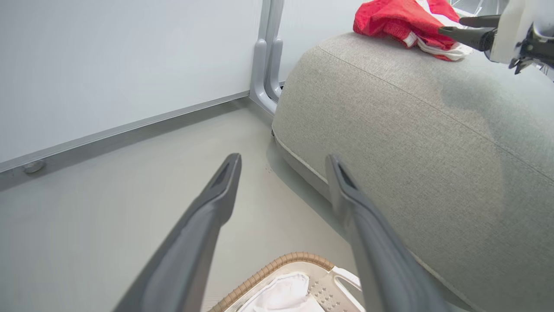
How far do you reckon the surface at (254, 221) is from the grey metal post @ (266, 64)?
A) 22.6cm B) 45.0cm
B)
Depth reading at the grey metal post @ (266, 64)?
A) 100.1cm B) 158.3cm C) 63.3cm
C)
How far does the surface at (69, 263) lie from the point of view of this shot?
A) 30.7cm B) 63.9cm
A)
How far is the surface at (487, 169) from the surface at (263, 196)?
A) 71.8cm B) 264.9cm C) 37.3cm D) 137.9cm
C)
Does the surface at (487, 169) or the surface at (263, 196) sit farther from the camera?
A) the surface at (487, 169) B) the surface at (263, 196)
B)
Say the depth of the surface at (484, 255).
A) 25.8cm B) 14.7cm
A)
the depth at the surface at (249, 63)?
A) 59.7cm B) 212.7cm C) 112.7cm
A)
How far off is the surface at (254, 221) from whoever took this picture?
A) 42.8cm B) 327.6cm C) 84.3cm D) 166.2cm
A)
